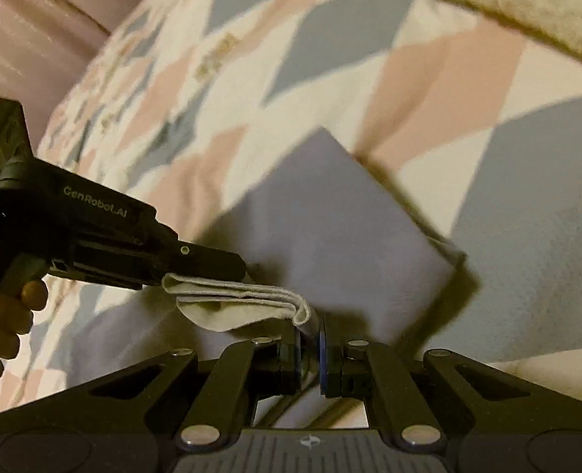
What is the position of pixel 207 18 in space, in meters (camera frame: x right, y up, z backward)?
(-0.134, 0.337, -0.496)

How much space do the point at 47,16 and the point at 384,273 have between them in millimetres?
1966

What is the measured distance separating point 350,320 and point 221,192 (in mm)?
210

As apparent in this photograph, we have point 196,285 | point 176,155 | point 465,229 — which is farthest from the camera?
point 176,155

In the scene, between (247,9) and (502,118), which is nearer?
(502,118)

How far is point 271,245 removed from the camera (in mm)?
218

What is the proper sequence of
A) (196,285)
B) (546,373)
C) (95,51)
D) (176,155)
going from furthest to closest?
1. (95,51)
2. (176,155)
3. (196,285)
4. (546,373)

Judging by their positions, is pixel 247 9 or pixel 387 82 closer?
pixel 387 82

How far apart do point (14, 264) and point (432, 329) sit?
0.217m

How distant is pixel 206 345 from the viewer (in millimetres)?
202

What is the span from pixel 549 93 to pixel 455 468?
202 mm

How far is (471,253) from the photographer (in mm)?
158

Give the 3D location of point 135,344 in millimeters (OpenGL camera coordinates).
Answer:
(-123, -83, -266)

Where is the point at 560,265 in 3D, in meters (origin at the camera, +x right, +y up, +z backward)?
(0.117, -0.012, -0.131)

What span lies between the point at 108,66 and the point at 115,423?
1075mm

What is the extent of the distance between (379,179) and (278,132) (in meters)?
0.118

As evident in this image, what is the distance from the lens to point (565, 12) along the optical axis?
132 mm

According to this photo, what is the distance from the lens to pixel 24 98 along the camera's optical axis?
147.1cm

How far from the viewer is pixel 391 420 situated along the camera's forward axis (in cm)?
5.9

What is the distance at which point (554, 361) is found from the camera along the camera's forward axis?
0.122 metres

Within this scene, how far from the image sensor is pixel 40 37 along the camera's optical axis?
1.312 meters

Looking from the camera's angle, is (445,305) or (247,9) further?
(247,9)

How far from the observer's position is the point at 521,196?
0.152m
